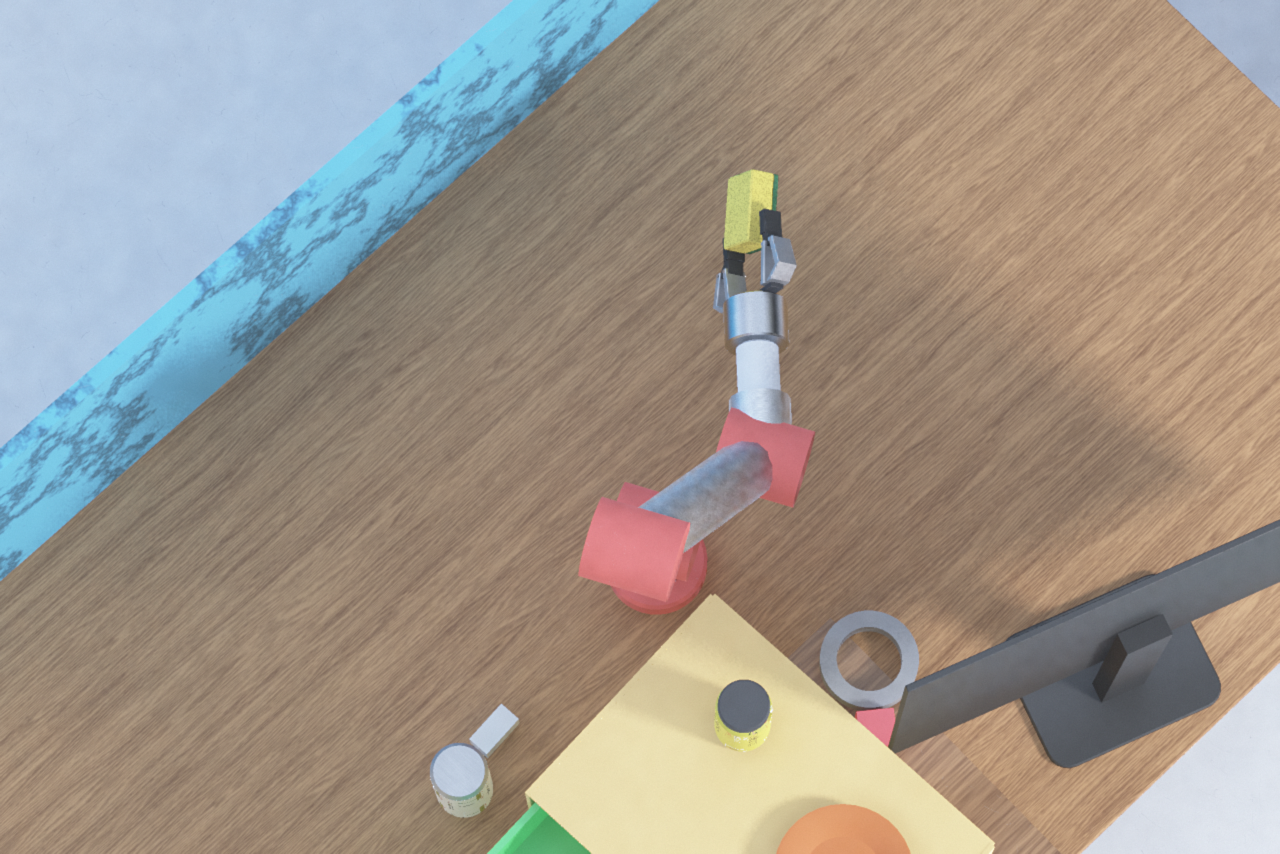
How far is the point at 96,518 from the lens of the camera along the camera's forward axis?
4.54m

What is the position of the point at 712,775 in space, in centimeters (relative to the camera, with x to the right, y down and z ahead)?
(7.9, 38.0, 420.0)

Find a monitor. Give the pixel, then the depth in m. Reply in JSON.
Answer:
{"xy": [1101, 660], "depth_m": 4.339}

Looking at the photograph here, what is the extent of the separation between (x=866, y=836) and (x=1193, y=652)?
1.732 feet

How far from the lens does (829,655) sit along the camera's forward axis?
4.46m

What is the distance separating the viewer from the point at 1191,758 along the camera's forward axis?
16.866 feet

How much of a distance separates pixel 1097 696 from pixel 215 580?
1037mm

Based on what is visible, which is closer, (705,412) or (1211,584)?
(1211,584)

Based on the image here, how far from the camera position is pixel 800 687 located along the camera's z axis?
4225 millimetres

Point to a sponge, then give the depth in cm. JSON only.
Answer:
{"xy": [747, 208], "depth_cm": 441.1}

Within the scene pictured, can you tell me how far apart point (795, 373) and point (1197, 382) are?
476 millimetres

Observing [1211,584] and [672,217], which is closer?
[1211,584]

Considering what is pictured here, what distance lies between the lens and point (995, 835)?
174.14 inches

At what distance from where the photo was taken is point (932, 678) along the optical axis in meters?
3.98

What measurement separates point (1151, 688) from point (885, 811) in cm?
43.9

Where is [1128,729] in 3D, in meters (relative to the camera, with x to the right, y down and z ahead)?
(0.564, 0.349, 4.447)

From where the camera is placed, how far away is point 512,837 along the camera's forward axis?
4.21 metres

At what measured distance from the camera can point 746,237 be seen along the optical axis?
14.445ft
